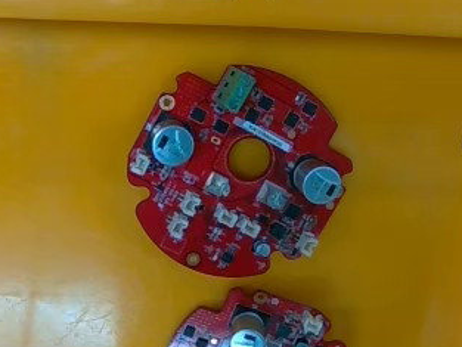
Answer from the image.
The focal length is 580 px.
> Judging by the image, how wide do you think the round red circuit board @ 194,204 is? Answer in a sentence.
The real width of the round red circuit board @ 194,204 is roughly 0.090 meters.
